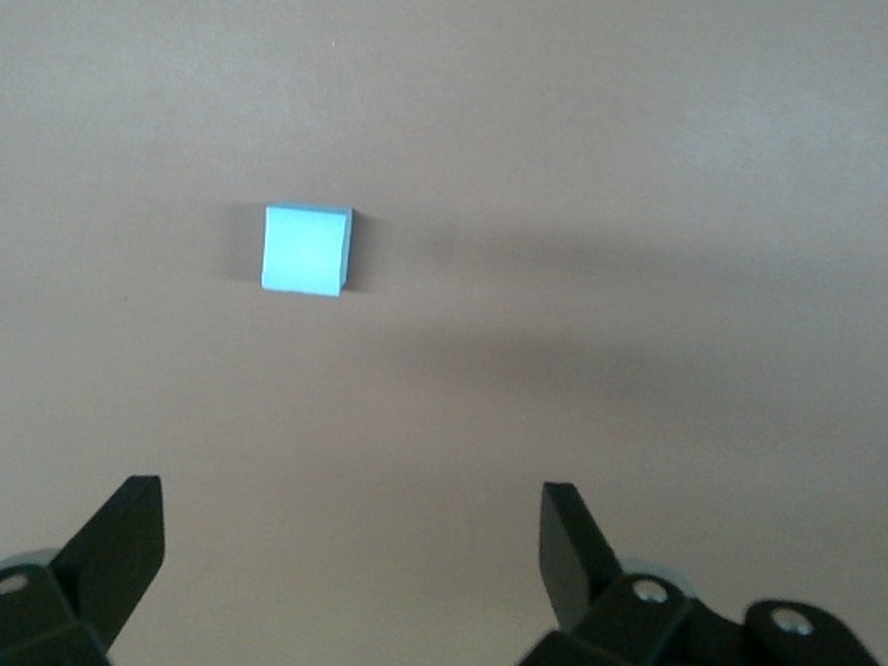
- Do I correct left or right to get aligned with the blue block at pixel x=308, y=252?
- left
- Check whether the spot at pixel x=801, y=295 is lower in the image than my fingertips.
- no
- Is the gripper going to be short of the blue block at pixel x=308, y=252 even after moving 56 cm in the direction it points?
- no
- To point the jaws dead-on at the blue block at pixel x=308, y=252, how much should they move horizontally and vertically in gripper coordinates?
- left by 5.1 cm, up by 5.2 cm
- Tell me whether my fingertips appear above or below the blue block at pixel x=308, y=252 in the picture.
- below
